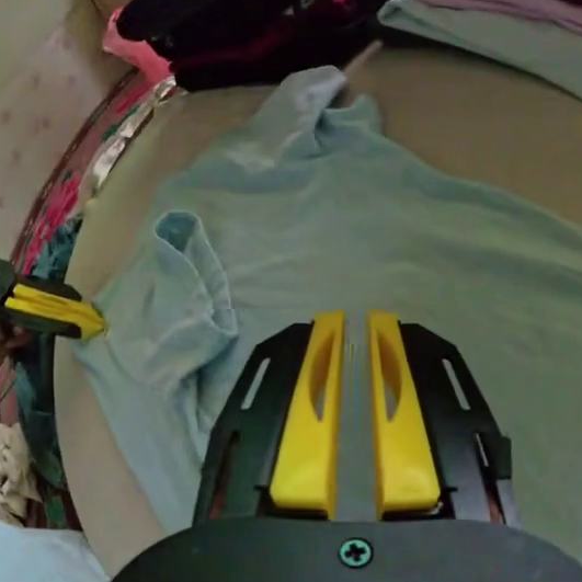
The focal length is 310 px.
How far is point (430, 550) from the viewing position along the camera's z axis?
3.6cm

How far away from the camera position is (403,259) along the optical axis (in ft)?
0.606

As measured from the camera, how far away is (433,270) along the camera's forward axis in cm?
17.2

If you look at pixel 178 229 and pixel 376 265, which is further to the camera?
pixel 178 229

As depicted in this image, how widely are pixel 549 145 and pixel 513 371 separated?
178mm

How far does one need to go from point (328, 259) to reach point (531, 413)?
16.0cm

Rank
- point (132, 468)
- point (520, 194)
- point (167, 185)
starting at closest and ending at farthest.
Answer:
point (520, 194) → point (132, 468) → point (167, 185)

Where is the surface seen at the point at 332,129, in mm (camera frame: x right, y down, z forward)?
(31, -137, 241)

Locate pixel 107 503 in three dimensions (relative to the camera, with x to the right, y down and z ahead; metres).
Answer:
(-0.203, 0.210, 0.245)

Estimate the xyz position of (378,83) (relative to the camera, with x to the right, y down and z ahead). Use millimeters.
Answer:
(80, -215, 267)

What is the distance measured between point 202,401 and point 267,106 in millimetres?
286

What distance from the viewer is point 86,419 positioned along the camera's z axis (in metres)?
0.301

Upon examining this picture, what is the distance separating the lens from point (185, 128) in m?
0.422

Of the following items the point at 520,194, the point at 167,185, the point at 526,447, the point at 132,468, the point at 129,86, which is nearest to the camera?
the point at 526,447

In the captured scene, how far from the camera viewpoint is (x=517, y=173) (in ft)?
0.554

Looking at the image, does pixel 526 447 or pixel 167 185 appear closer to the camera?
pixel 526 447

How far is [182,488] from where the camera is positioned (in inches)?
8.03

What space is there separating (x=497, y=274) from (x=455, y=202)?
5.8 cm

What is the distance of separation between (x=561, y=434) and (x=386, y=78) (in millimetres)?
342

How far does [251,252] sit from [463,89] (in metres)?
0.242

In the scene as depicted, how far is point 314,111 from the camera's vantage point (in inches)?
9.78

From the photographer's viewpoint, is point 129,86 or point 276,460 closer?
point 276,460

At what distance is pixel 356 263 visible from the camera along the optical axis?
200 millimetres
